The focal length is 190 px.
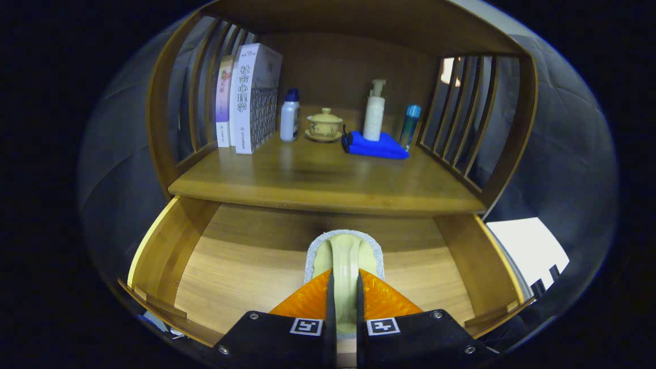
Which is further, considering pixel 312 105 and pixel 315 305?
pixel 312 105

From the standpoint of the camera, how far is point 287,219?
1.122 feet

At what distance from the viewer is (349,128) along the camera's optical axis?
0.49 metres

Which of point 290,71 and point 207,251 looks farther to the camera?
point 290,71

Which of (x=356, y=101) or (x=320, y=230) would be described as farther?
(x=356, y=101)

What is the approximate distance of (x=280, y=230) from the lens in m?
0.31

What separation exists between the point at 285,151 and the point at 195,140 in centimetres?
18.5

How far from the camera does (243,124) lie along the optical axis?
11.55 inches

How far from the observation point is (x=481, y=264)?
0.19 meters

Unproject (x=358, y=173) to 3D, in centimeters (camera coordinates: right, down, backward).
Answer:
(4.9, -2.0, -29.8)

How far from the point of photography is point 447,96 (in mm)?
343

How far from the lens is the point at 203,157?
12.04 inches

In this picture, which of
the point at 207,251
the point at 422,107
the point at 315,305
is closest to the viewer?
the point at 315,305

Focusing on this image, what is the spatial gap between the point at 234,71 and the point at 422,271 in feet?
1.75

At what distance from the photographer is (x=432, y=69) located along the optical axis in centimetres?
37.1

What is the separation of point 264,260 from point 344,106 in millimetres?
453

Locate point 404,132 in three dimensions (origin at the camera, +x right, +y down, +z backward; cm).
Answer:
(18.5, -14.8, -41.4)

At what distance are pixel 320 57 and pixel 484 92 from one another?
40.4 centimetres

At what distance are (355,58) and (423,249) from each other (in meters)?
0.54

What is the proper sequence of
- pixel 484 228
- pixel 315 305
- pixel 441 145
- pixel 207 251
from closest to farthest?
1. pixel 315 305
2. pixel 484 228
3. pixel 207 251
4. pixel 441 145

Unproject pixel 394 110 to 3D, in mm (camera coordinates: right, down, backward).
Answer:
(182, -242, -463)

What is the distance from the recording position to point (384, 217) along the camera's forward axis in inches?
14.37

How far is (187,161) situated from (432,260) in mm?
484
